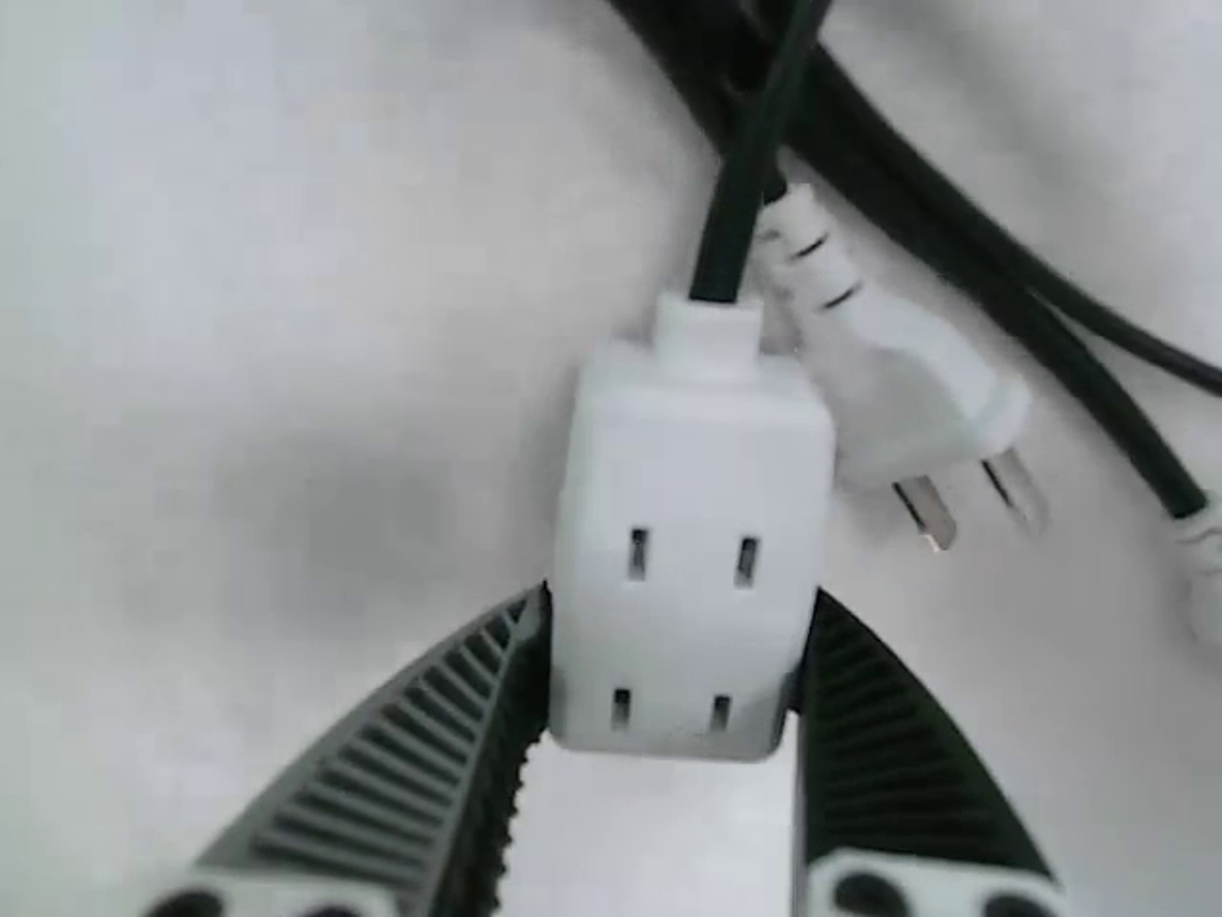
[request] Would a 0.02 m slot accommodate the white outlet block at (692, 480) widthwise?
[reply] No
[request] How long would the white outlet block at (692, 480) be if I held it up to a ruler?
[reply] 0.057 m
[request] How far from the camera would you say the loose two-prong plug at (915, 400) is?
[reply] 0.114 m
